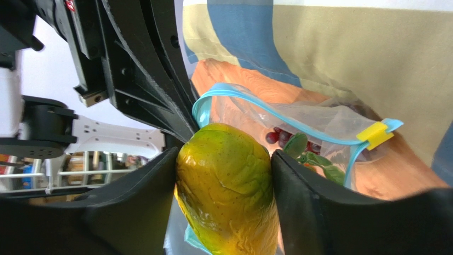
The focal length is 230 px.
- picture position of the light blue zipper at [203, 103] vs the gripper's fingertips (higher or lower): higher
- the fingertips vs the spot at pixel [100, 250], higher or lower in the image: higher
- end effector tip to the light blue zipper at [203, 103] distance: 4 cm
